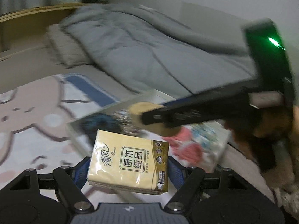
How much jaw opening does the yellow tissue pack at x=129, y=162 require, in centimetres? 6.8 centimetres.
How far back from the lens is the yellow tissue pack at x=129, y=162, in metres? 0.133 metres.
